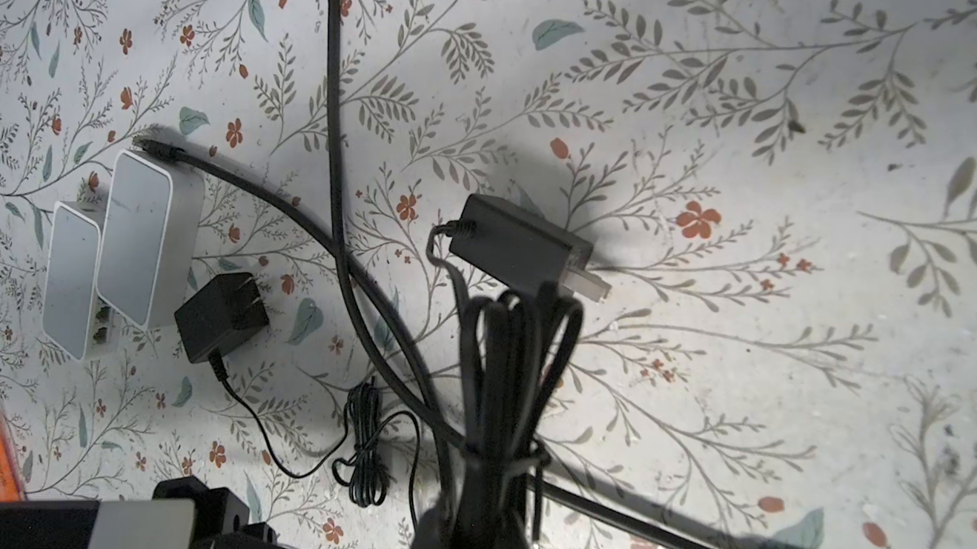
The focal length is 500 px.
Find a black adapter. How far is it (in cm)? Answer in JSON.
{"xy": [224, 314], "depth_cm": 29.3}
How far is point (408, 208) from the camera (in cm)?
26.1
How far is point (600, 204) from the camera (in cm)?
21.4
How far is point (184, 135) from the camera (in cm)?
34.6
